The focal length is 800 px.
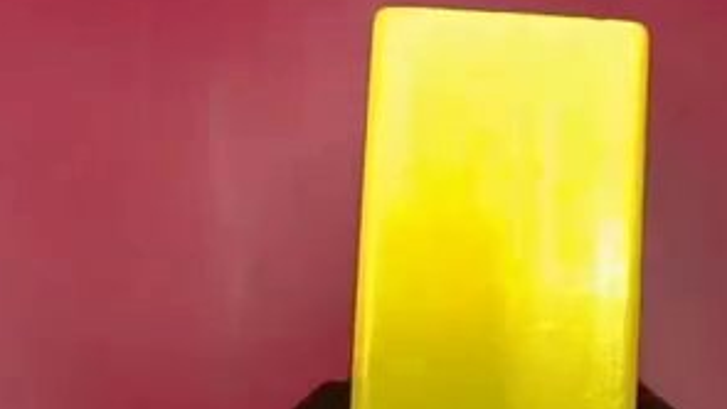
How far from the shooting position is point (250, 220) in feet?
0.48

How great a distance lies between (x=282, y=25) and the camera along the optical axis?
154 millimetres

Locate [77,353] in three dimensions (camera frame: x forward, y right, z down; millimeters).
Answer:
(142, -51, 27)

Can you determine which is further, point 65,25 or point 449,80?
point 65,25

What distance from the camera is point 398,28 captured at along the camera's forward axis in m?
0.09

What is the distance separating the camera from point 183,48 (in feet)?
0.50

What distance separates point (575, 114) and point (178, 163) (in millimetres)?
87

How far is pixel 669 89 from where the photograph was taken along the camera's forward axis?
150mm

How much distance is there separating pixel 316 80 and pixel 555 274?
8.3 cm

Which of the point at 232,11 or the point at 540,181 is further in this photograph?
the point at 232,11

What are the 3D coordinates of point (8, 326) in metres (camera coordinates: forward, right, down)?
(0.144, -0.064, 0.022)

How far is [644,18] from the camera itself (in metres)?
0.15

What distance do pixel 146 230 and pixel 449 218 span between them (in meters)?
0.08

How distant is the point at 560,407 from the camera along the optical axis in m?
0.08

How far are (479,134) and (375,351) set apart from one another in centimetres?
2.5

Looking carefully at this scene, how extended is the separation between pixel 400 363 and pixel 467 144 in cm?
2.3

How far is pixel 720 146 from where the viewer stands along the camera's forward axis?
0.485 feet

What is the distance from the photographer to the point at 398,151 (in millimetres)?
83

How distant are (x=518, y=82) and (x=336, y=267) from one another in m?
0.07

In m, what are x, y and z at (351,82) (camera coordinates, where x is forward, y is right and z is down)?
(0.152, -0.002, -0.022)

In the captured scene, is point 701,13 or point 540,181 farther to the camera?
point 701,13
